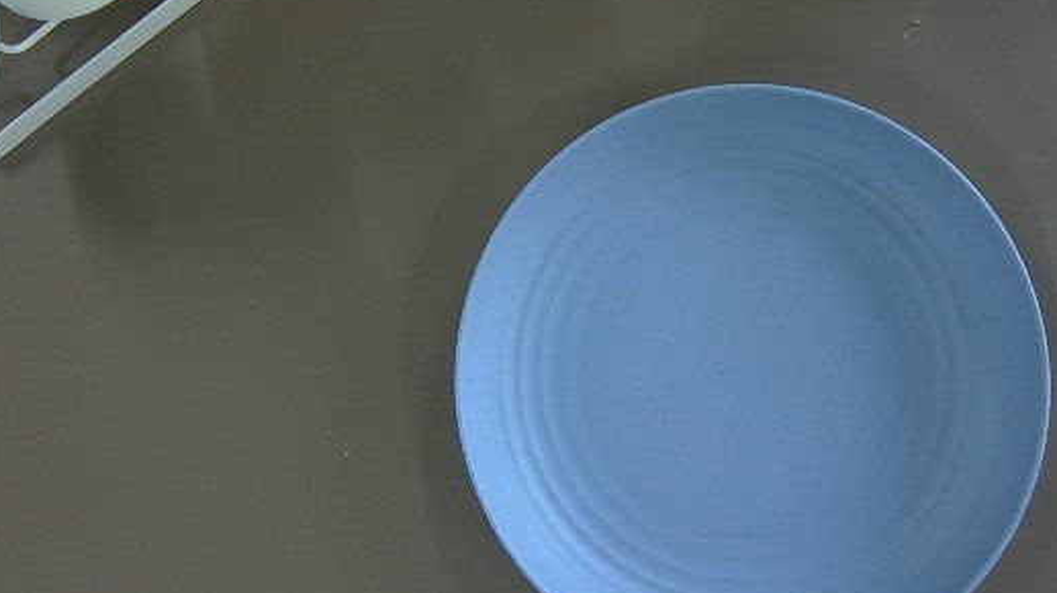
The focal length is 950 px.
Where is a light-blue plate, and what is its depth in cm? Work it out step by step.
Position in the image: (753, 377)
Edges: (456, 384), (1047, 384)
Size in the image = 1047 − 456 = 591 px
Actual size ≈ 22.7 cm
Distance = focal length × actual size ÷ size in the image = 950 × 22.7 ÷ 591 = 36.5 cm
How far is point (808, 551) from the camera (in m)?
0.38
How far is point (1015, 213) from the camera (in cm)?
39.2
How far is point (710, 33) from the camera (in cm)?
40.5
